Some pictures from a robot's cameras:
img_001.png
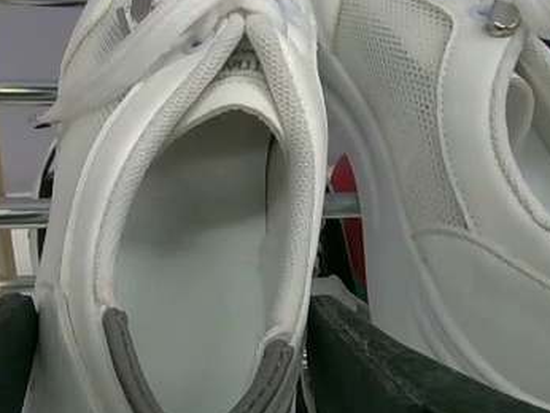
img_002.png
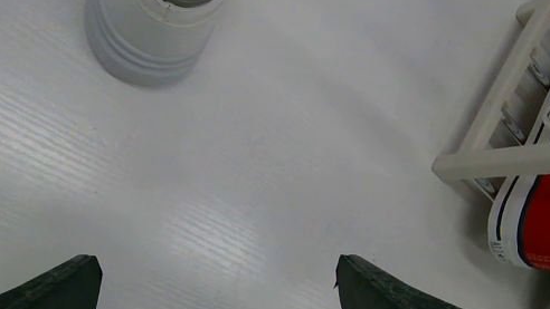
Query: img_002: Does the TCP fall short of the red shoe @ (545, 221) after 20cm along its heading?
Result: no
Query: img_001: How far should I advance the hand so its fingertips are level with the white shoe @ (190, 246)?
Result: approx. 1.5cm
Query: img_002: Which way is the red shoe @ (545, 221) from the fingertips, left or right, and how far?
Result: 22.9cm right
